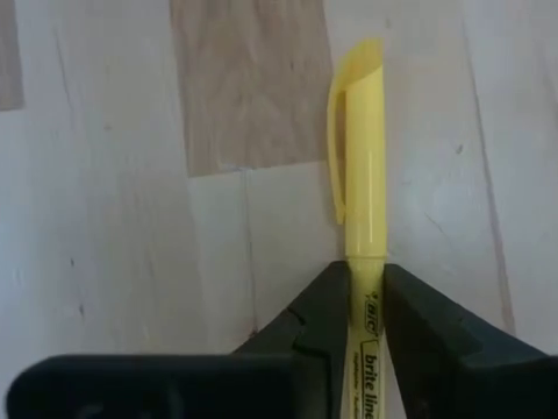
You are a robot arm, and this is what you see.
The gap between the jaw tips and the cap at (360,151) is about 3.6 cm.
